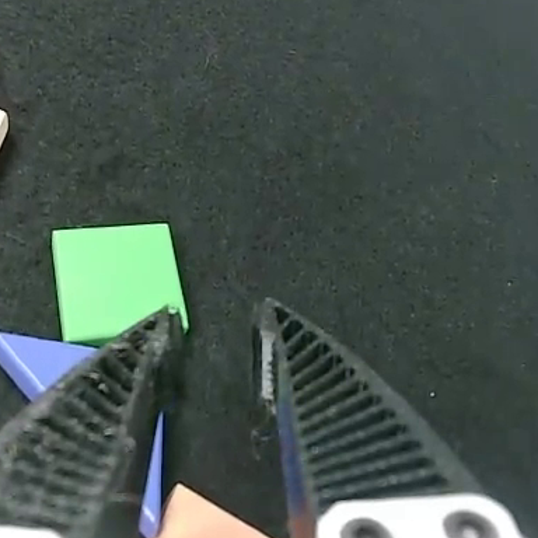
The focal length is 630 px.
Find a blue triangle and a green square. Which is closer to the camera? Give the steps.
Blue triangle: pixel (35, 363), depth ≈ 16.2 cm
Green square: pixel (116, 272), depth ≈ 18.4 cm
Depths: 16.2 < 18.4
Closer to the camera: blue triangle
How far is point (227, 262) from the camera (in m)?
0.205
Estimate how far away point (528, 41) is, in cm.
31.4
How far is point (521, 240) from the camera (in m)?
0.246
